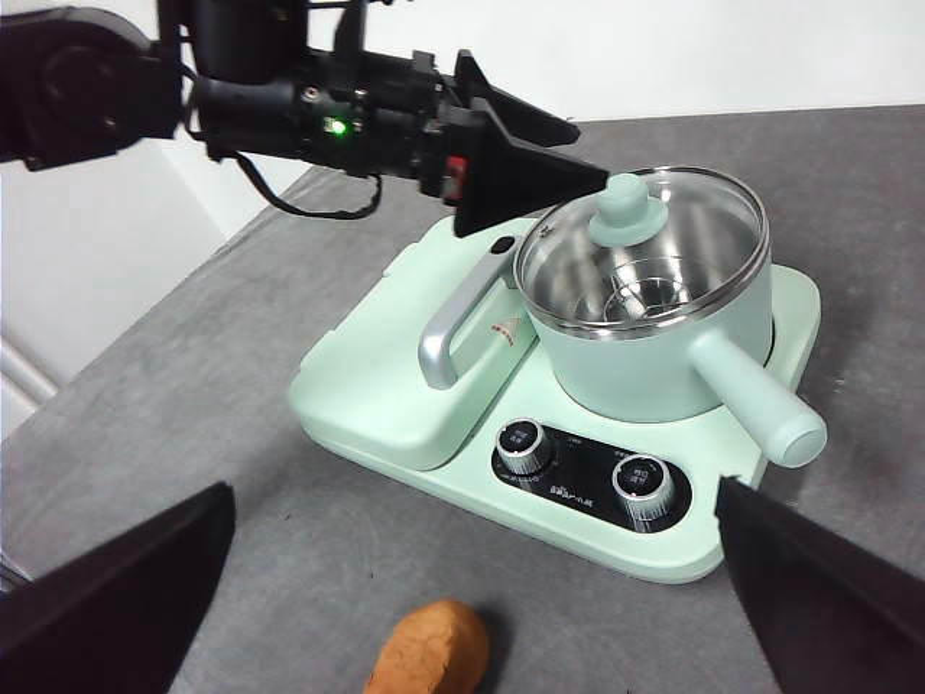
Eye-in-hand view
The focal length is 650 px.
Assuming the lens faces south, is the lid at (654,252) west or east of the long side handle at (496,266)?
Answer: West.
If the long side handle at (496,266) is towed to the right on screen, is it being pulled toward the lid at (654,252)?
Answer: Yes.
